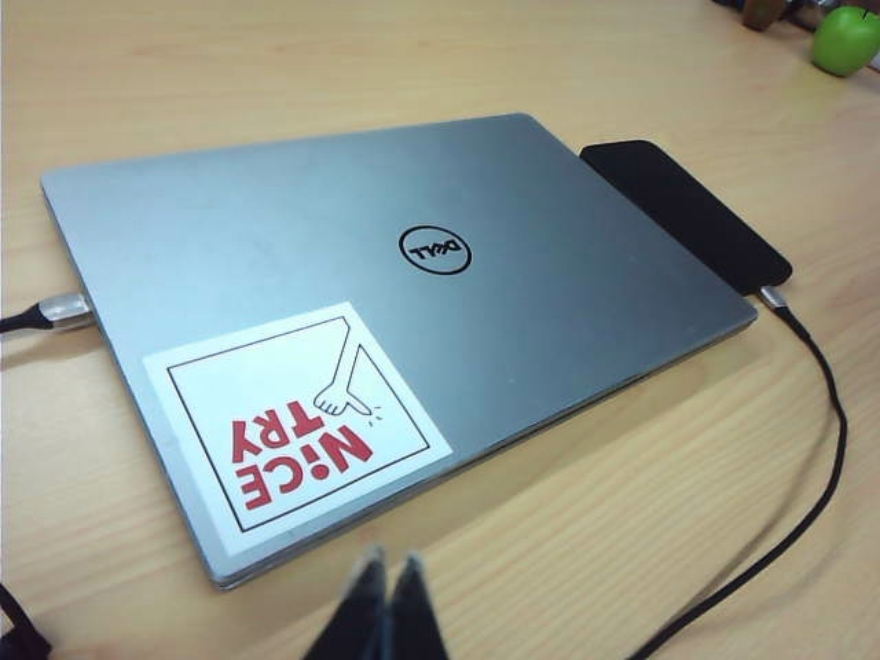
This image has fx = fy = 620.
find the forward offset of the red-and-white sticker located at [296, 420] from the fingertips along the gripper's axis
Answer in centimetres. 12.9 cm
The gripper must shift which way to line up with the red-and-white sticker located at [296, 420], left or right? left
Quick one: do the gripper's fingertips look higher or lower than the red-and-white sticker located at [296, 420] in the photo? lower
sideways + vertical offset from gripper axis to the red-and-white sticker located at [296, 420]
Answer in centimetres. left by 5.2 cm, down by 6.8 cm
